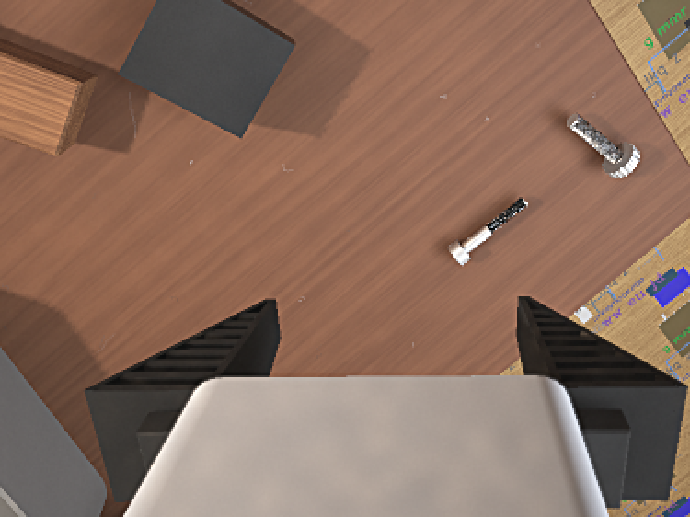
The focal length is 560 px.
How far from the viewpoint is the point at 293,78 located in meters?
0.303

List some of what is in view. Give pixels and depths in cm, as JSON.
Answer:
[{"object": "block", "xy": [207, 54], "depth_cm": 26.2}, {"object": "bolt", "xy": [484, 232], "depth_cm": 34.7}]

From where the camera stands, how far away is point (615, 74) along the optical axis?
317 millimetres

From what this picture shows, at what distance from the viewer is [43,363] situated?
1.211 feet

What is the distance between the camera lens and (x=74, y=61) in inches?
11.45

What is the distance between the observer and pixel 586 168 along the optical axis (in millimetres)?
345

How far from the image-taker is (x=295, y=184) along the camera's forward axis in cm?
33.2

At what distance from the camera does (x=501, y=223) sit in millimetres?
346
